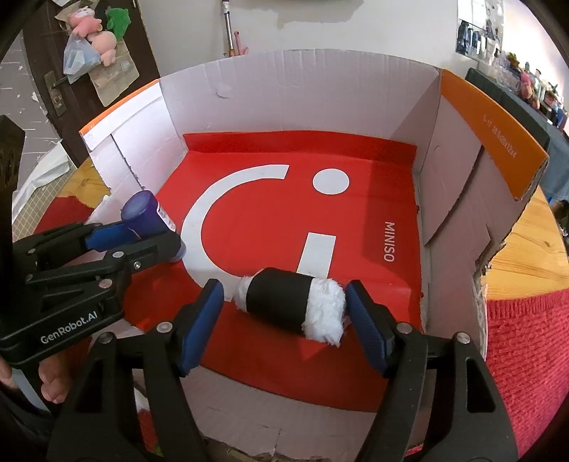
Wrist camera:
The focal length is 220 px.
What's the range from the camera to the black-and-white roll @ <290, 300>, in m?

0.102 m

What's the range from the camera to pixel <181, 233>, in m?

0.173 m

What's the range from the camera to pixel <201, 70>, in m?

0.162 m

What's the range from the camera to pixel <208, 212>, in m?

0.184 m

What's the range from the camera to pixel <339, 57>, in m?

0.130 m

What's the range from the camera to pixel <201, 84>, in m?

0.174 m

